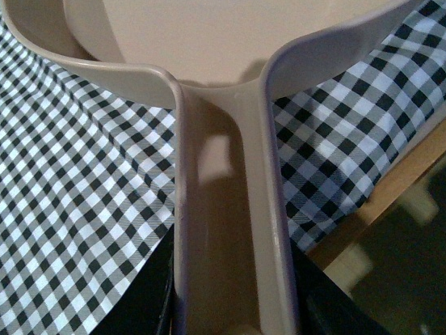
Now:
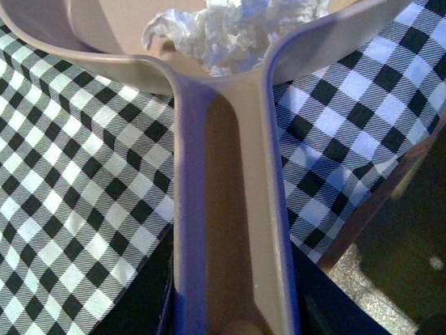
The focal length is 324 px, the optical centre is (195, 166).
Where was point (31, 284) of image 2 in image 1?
[93, 286]
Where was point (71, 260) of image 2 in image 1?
[123, 273]
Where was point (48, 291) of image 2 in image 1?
[104, 292]
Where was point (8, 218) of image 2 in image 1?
[84, 238]
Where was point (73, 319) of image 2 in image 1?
hidden
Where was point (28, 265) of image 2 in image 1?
[93, 273]
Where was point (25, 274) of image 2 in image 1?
[90, 279]
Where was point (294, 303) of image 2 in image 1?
on the gripper
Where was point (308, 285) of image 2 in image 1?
on the gripper
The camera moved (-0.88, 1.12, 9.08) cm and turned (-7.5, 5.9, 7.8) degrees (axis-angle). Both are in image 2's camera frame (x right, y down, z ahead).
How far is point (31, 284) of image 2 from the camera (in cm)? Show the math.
In image 1: (93, 286)
Lens distortion: small
Corrected for the turn = (93, 286) rotated by (7.5, -5.9, -7.8) degrees = (75, 258)
Parallax in x = 75 - 31 = 44 px
Pixels from centre = 75 - 195 = -120 px
Depth = (focal length * move right - pixels from centre * move ahead) / parallax = (324 * (-0.88) - (-120) * 9.08) / 44 = (-285.12 - (-1089.6)) / 44 = 804.48 / 44 = 18.3 cm
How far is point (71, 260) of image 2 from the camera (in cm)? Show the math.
In image 1: (123, 273)
Lens distortion: small
Corrected for the turn = (123, 273) rotated by (7.5, -5.9, -7.8) degrees = (103, 241)
Parallax in x = 103 - 71 = 32 px
Pixels from centre = 103 - 195 = -92 px
Depth = (focal length * move right - pixels from centre * move ahead) / parallax = (324 * (-0.88) - (-92) * 9.08) / 32 = (-285.12 - (-835.36)) / 32 = 550.24 / 32 = 17.2 cm
